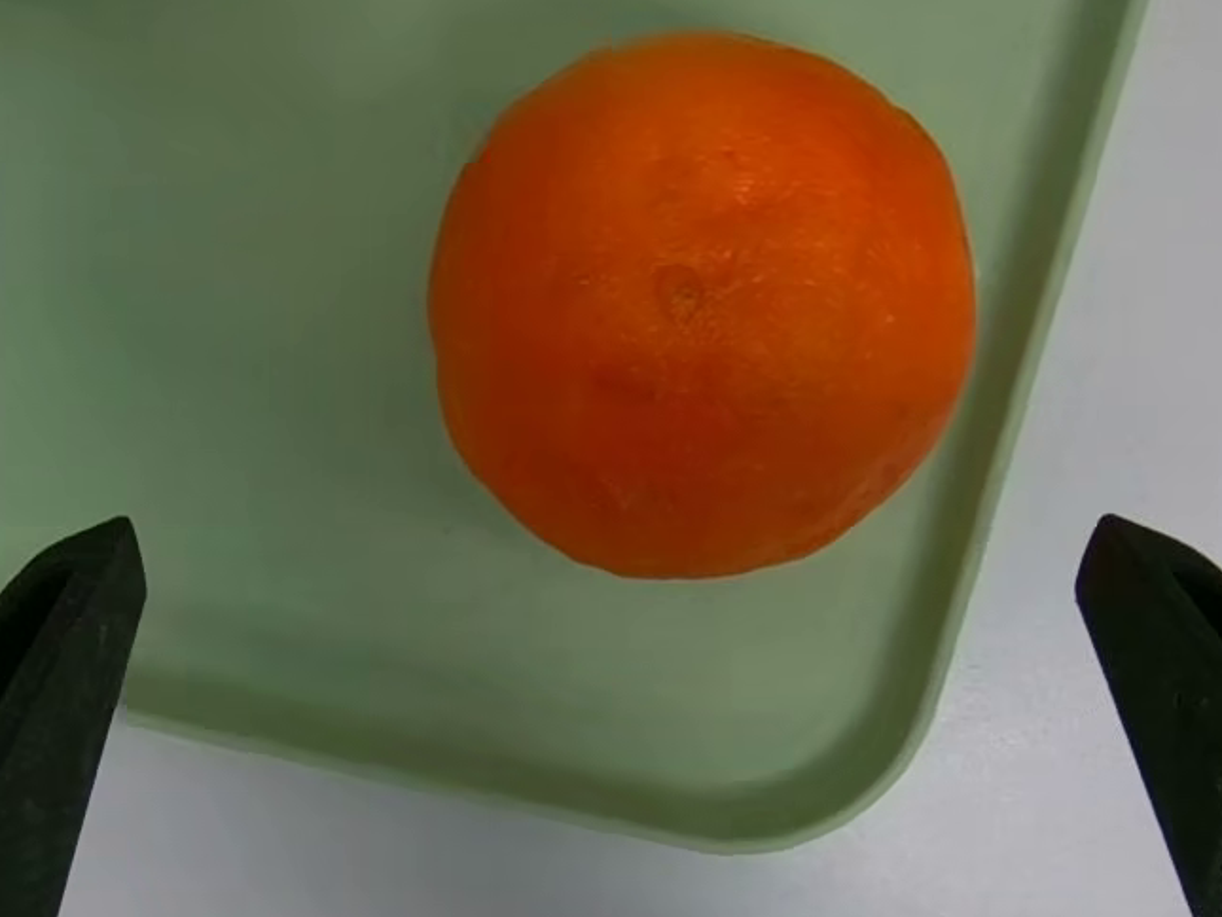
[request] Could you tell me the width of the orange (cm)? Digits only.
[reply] 6.8
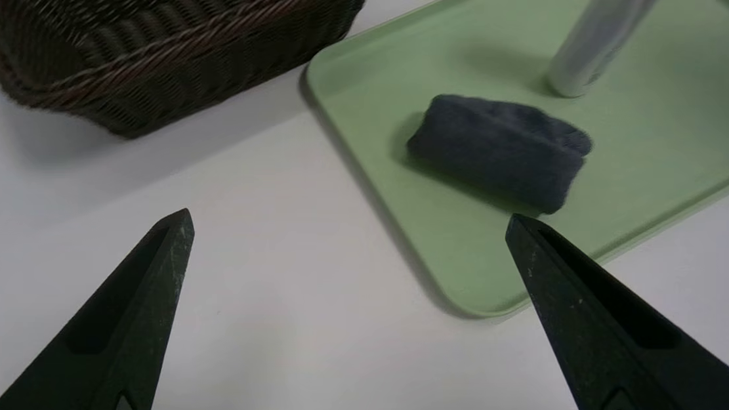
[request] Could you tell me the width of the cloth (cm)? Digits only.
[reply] 6.5
